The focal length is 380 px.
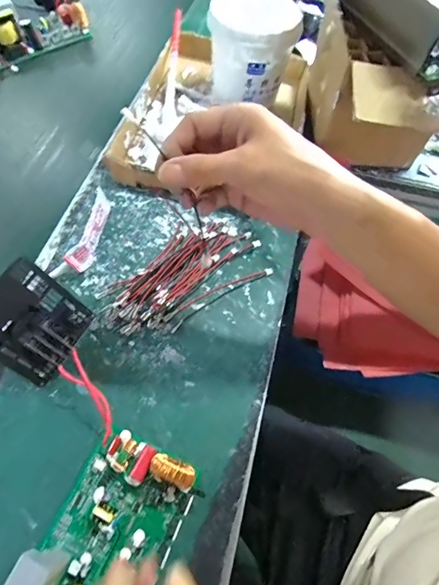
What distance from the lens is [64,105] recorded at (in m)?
0.672

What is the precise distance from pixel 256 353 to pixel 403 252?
176 mm

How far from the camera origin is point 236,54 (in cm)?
49.4

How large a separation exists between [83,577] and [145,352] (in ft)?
0.612

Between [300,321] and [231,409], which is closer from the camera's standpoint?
[231,409]

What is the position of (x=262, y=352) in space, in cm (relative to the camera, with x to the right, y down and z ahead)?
(4.5, 6.3, 40.0)

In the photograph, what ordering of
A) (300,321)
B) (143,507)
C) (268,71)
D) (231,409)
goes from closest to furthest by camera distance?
(143,507), (231,409), (268,71), (300,321)

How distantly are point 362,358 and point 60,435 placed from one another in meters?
0.676

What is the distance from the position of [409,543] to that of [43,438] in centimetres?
35.0

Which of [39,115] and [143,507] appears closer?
[143,507]

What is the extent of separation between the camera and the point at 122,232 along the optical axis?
0.460 metres

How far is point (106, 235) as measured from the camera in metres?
0.456

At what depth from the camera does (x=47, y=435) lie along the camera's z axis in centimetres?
35.2

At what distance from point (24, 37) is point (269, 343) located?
66.5 centimetres

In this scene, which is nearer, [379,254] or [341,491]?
[379,254]

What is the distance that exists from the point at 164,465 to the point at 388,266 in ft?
0.784

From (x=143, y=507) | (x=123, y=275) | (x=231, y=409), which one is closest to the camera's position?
(x=143, y=507)

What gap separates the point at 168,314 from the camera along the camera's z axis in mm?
410

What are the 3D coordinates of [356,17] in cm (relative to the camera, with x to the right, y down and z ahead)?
(16.3, -32.8, 44.6)

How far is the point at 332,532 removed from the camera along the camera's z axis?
1.448ft

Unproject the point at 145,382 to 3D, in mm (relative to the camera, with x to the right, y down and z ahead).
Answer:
(-73, 89, 376)

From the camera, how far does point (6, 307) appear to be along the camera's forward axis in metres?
0.339

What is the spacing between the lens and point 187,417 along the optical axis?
361mm
